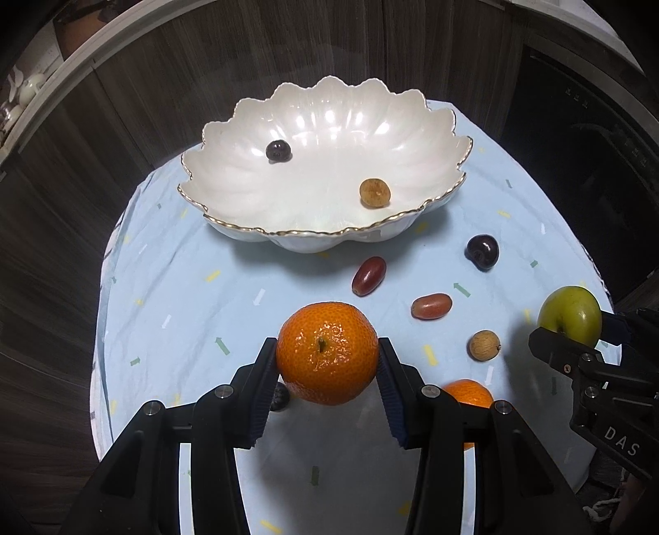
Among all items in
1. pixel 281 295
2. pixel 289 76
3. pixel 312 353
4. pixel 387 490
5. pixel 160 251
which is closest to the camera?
pixel 312 353

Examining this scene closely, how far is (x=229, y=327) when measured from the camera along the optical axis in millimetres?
190

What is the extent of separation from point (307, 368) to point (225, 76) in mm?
550

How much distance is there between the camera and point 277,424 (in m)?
0.151

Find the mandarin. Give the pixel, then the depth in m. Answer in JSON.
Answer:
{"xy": [328, 352], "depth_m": 0.095}

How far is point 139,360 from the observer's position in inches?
7.08

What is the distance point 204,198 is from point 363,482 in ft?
0.834

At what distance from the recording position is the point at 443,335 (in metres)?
0.168

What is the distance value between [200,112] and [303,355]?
0.562 metres

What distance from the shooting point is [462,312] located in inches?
6.83

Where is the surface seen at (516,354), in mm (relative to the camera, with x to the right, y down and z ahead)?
(147, 57, 149)

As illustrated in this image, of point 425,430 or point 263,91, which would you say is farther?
point 263,91

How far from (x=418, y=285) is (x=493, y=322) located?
6.9 centimetres

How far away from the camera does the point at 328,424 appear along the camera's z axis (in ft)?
0.489

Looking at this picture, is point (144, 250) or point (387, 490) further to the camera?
point (144, 250)

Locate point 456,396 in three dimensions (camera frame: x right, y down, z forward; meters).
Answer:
(0.075, 0.067, 0.121)

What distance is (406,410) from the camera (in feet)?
0.225

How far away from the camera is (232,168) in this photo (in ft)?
0.851
